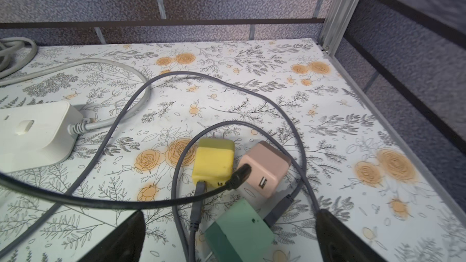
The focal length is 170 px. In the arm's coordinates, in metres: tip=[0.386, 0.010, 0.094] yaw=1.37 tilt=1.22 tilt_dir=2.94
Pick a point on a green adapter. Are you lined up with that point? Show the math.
Green adapter: at (238, 236)
Spot straight below the gripper: (228, 242)
Gap right in the picture ≈ 0.008 m
Gap up in the picture ≈ 0.005 m
Picture right, in the arm's axes = (cos(yaw), sin(yaw)) = (cos(1.37), sin(1.37)) = (0.199, 0.980)
Picture up, in the arm's axes = (-sin(yaw), cos(yaw)) = (-0.980, 0.199)
Move = gap right × picture right + gap up × picture up = 0.008 × (0.199, 0.980) + 0.005 × (-0.980, 0.199) = (-0.003, 0.009) m
New position = tip + move = (0.386, 0.010) + (-0.003, 0.009) = (0.383, 0.019) m
Distance to move = √((-0.003)² + 0.009²) = 0.009 m
Lined up (within 0.02 m)? 0.009 < 0.02, so yes
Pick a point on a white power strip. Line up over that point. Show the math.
White power strip: at (25, 138)
Spot straight below the gripper: (228, 242)
Gap right in the picture ≈ -0.217 m
Gap up in the picture ≈ 0.084 m
Picture right, in the arm's axes = (cos(yaw), sin(yaw)) = (cos(1.37), sin(1.37)) = (0.199, 0.980)
Picture up, in the arm's axes = (-sin(yaw), cos(yaw)) = (-0.980, 0.199)
Move = gap right × picture right + gap up × picture up = -0.217 × (0.199, 0.980) + 0.084 × (-0.980, 0.199) = (-0.126, -0.196) m
New position = tip + move = (0.386, 0.010) + (-0.126, -0.196) = (0.260, -0.186) m
Distance to move = √((-0.126)² + (-0.196)²) = 0.233 m
Lined up to begin with (within 0.02 m)? 0.233 ≥ 0.02, so no
